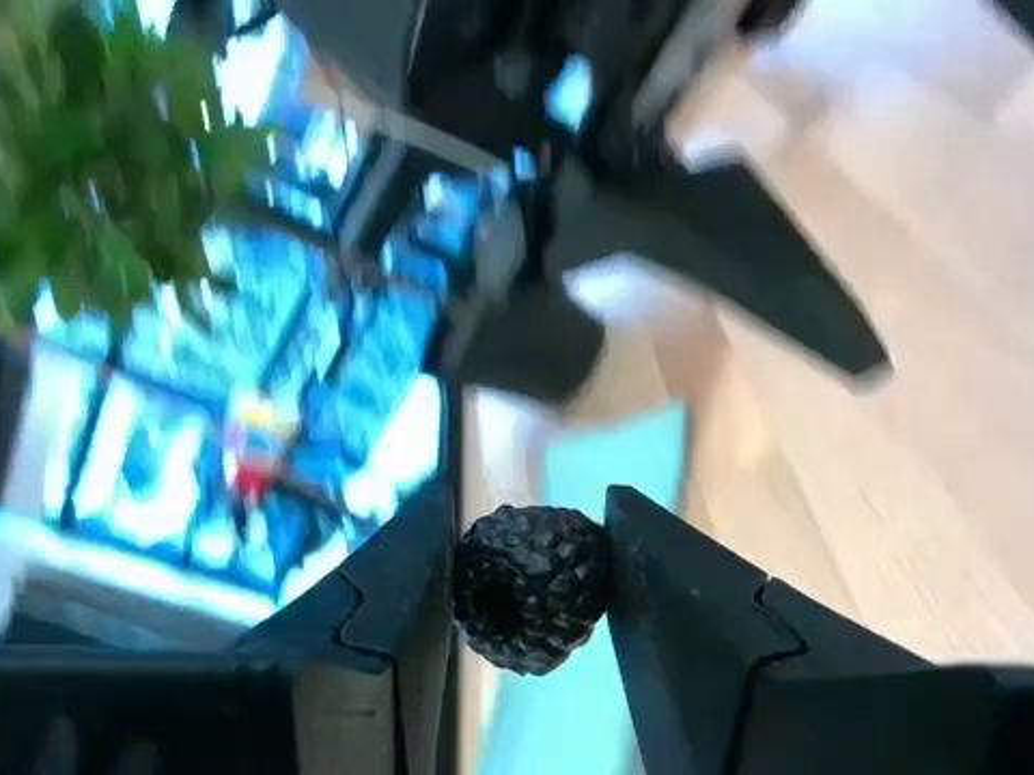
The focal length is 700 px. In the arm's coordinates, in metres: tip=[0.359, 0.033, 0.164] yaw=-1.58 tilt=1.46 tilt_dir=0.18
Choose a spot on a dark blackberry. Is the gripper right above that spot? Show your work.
Dark blackberry: at (533, 556)
Where the gripper would land: right of the picture
Gap right in the picture ≈ 0.004 m
Gap up in the picture ≈ -0.014 m
Picture right, in the arm's axes = (cos(yaw), sin(yaw)) = (cos(-1.58), sin(-1.58)) = (-0.009, -1.000)
Picture up, in the arm's axes = (-sin(yaw), cos(yaw)) = (1.000, -0.009)
Move = gap right × picture right + gap up × picture up = 0.004 × (-0.009, -1.000) + (-0.014) × (1.000, -0.009) = (-0.014, -0.004) m
New position = tip + move = (0.359, 0.033) + (-0.014, -0.004) = (0.345, 0.029) m
Distance to move = √((-0.014)² + (-0.004)²) = 0.015 m
Lined up (within 0.02 m)? 0.015 < 0.02, so yes
